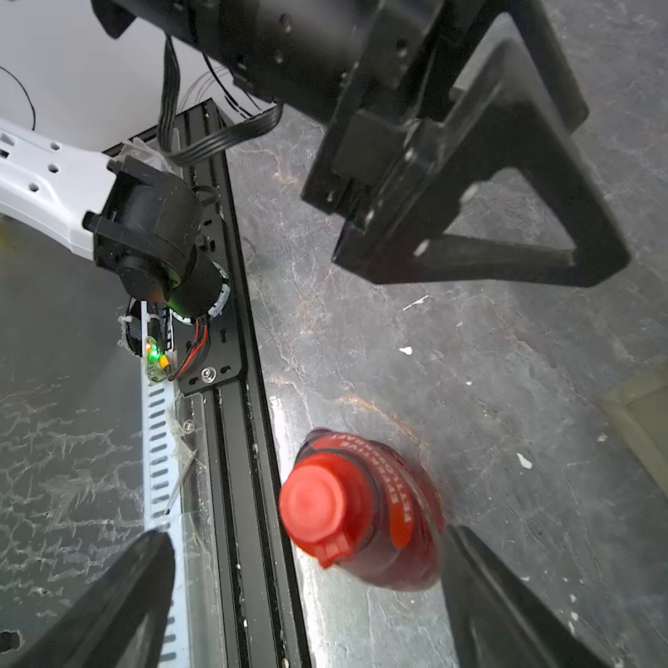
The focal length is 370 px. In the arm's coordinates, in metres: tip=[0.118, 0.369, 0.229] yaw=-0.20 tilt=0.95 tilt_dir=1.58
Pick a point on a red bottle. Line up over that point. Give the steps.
Red bottle: pixel (364, 524)
Spot straight below the gripper: (319, 543)
Offset right in the image ≈ 0.011 m
Offset up in the image ≈ 0.005 m
Image right, in the arm's axes = (cos(yaw), sin(yaw)) = (cos(-0.20), sin(-0.20)) = (0.980, -0.199)
Image up, in the arm's axes = (-sin(yaw), cos(yaw)) = (0.199, 0.980)
Move = offset right × image right + offset up × image up = 0.011 × (0.980, -0.199) + 0.005 × (0.199, 0.980) = (0.012, 0.003) m
Goal = tip + move = (0.118, 0.369) + (0.012, 0.003) = (0.130, 0.372) m
Length of the move = √(0.012² + 0.003²) = 0.012 m
Lined up before moving (within 0.02 m)? 0.012 < 0.02, so yes
